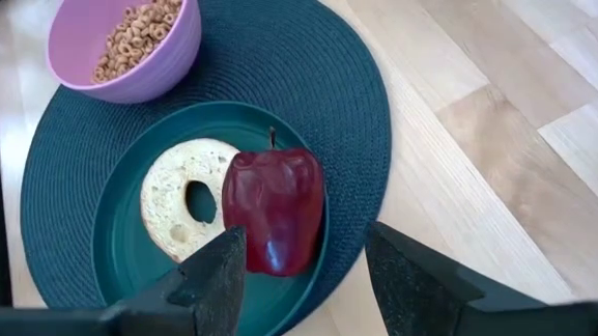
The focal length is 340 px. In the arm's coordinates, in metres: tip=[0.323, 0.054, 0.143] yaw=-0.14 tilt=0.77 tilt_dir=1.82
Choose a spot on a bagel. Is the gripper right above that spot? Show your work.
Bagel: at (180, 197)
Where the gripper would land: (356, 277)
Offset right in the picture ~ -0.133 m
Offset up in the picture ~ 0.065 m
Picture right, in the arm's axes = (cos(yaw), sin(yaw)) = (cos(-0.14), sin(-0.14)) = (0.990, -0.140)
Picture up, in the arm's axes = (-sin(yaw), cos(yaw)) = (0.140, 0.990)
Move = offset right * picture right + offset up * picture up = -0.133 * (0.990, -0.140) + 0.065 * (0.140, 0.990) = (-0.123, 0.083) m
Goal = tip + move = (0.323, 0.054) + (-0.123, 0.083) = (0.200, 0.137) m
Distance to move = sqrt((-0.123)**2 + 0.083**2) = 0.148 m
Lined up (within 0.02 m)? 0.148 >= 0.02, so no
